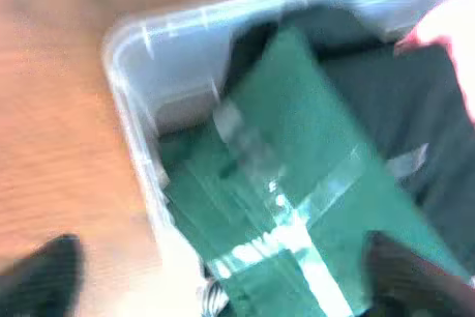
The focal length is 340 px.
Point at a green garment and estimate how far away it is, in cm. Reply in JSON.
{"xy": [272, 167], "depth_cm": 21.5}
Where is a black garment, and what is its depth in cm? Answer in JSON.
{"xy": [399, 90], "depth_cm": 23.1}
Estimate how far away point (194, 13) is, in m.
0.23
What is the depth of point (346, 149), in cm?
21.4
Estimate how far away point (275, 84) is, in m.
0.22
